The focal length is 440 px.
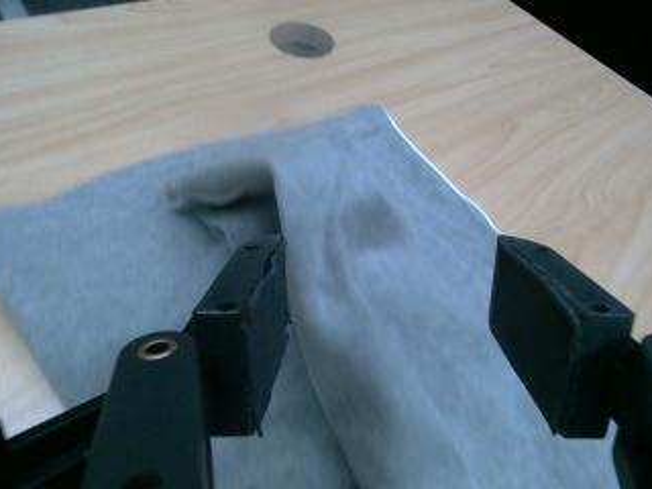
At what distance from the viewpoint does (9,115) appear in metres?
0.25

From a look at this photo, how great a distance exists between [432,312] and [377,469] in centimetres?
7.6

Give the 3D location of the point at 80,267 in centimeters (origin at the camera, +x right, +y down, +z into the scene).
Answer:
(-11.1, 1.1, 20.5)

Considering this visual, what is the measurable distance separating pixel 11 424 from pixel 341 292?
134mm

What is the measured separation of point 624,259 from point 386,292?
15.8 centimetres

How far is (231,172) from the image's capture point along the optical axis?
222 mm

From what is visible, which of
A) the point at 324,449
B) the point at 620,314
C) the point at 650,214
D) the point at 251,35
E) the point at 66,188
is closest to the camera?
the point at 620,314

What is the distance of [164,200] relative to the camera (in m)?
0.23

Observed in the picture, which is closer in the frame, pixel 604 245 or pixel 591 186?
pixel 604 245

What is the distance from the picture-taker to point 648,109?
0.36 meters

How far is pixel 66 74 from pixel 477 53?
1.014ft

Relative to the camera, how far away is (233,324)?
2.82 inches

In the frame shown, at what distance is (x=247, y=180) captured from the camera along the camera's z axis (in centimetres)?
22.2

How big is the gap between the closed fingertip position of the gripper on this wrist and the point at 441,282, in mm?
120

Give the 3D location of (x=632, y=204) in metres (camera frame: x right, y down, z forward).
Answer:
(0.207, -0.027, 0.288)

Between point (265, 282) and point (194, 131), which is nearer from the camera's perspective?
point (265, 282)

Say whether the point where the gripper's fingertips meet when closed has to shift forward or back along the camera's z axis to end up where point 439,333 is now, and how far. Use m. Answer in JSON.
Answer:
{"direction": "forward", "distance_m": 0.092}

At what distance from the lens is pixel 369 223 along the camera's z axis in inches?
9.19

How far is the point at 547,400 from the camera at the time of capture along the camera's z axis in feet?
0.26

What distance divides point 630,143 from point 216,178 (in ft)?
1.02

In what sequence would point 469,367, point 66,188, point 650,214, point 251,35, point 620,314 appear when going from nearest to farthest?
point 620,314 < point 469,367 < point 66,188 < point 650,214 < point 251,35

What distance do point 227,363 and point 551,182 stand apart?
0.915 ft

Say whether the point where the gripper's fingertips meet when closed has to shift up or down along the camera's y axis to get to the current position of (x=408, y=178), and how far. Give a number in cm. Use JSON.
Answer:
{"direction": "up", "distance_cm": 4.8}

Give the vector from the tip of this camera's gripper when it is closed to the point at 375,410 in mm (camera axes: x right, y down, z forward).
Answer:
(5, 59, 63)

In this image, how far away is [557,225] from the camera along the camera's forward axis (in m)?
0.27

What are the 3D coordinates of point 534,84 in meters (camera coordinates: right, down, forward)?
(0.173, -0.132, 0.357)

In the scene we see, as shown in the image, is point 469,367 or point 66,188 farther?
point 66,188
